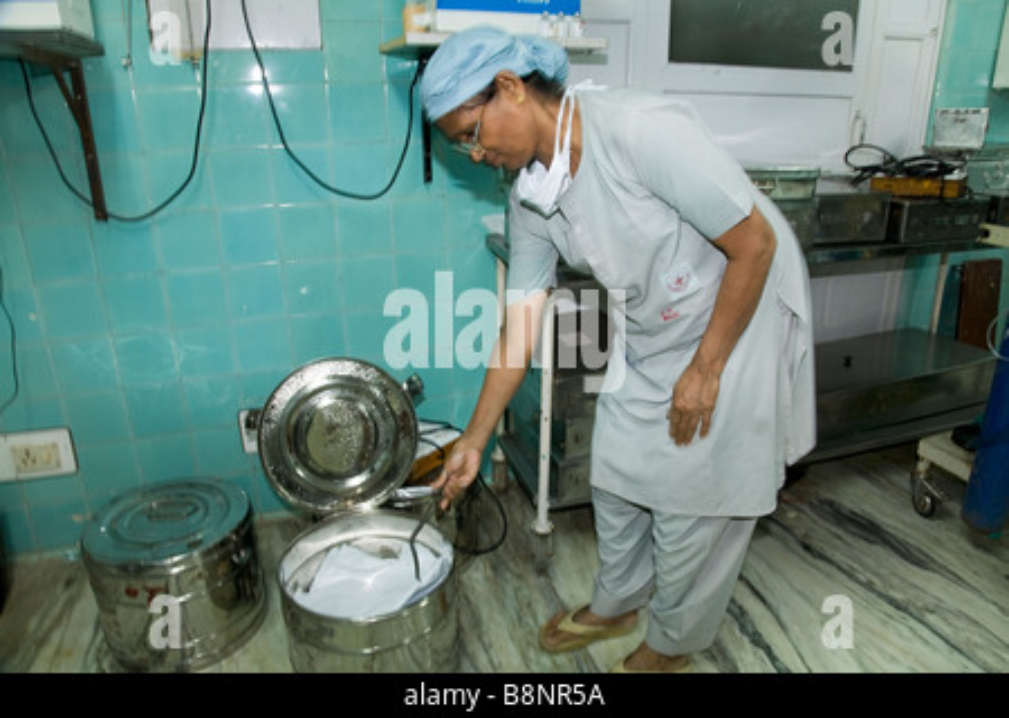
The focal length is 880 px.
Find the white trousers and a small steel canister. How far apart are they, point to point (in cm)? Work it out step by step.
White trousers: at (667, 571), depth ≈ 162.5 cm
Small steel canister: at (176, 575), depth ≈ 168.2 cm
Offset in the image plane ≈ 92.9 cm
Depth offset = 168.2 − 162.5 = 5.7 cm
Total distance = √(offset in the image plane² + depth offset²) = √(92.9² + 5.7²) = 93.1 cm
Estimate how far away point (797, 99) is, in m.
2.398
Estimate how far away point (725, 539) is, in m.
1.633
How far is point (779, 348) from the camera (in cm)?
152.5
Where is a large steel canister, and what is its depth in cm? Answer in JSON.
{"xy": [353, 490], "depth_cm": 190.0}
